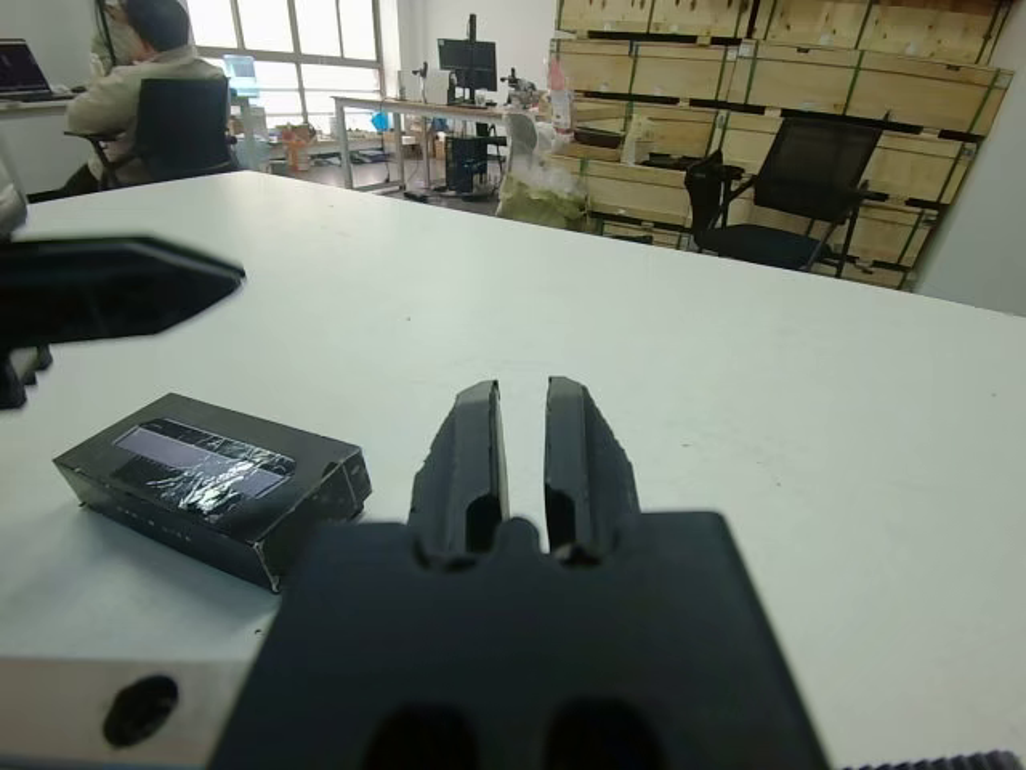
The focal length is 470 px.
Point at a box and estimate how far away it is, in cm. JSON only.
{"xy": [242, 520], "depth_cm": 16.7}
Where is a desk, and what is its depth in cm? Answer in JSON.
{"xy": [529, 305], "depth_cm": 42.9}
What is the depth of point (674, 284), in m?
0.50
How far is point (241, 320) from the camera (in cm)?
36.4
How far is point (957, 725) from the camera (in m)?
0.15
